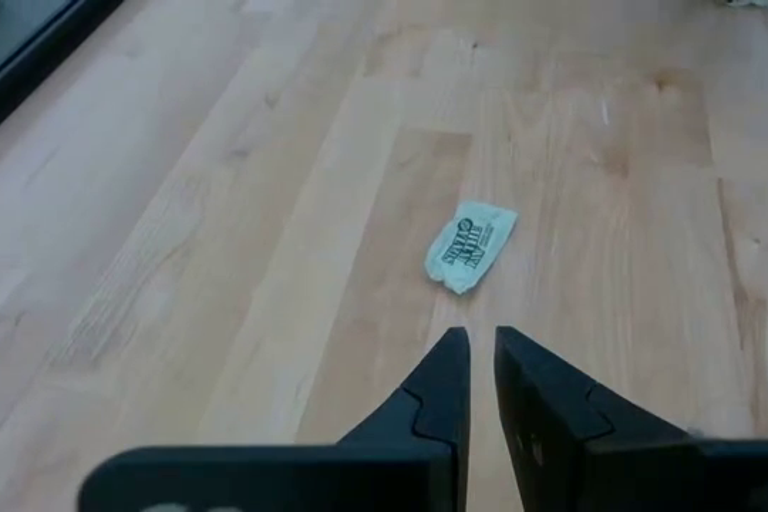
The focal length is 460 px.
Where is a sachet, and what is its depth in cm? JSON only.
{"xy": [470, 245], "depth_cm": 23.9}
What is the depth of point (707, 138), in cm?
26.8
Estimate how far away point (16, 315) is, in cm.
24.3
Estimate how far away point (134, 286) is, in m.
0.247
